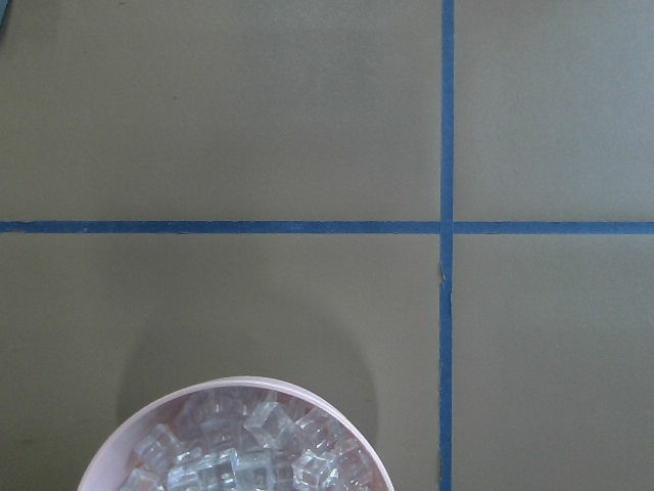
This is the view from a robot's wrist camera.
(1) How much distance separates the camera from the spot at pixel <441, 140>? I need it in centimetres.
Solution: 38.2 centimetres
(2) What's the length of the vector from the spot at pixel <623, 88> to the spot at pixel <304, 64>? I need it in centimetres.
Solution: 26.2 centimetres
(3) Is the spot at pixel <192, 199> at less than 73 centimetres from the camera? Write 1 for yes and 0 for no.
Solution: 1
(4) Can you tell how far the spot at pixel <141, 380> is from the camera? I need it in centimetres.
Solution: 37.7 centimetres
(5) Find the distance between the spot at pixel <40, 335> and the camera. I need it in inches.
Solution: 14.8 inches
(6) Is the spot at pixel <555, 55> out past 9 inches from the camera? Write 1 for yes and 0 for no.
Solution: 1
